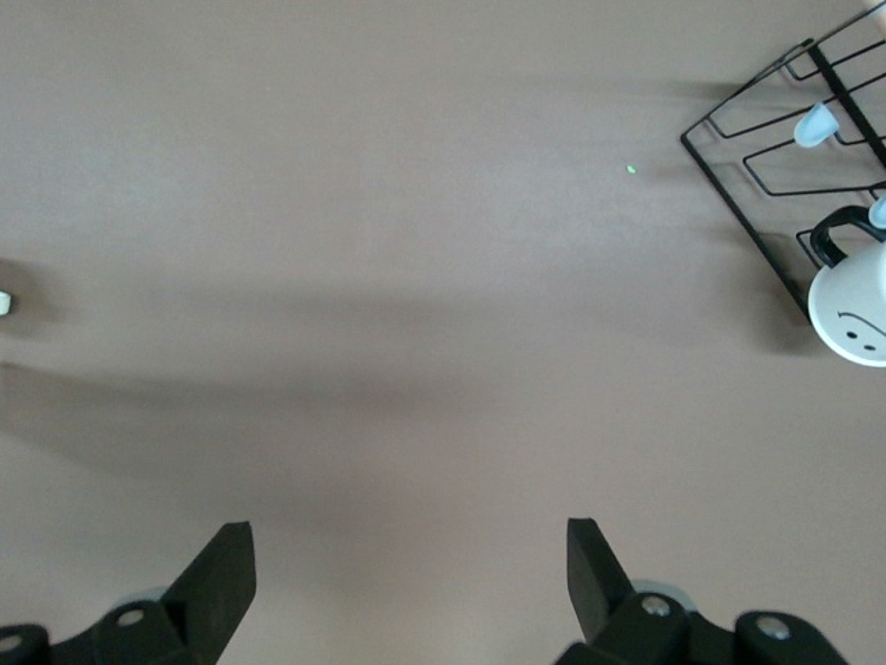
Query: Say the move that gets the fingers lined up with the white smiley-face mug.
(A) left by 12.1 inches and down by 2.5 inches (B) left by 12.1 inches and up by 2.5 inches (C) right by 12.1 inches and down by 2.5 inches (D) right by 12.1 inches and up by 2.5 inches
Result: (D) right by 12.1 inches and up by 2.5 inches
Query: how far till the fingertips are even with the white smiley-face mug
(A) 6.2 inches (B) 13.5 inches (C) 9.2 inches
Result: (C) 9.2 inches
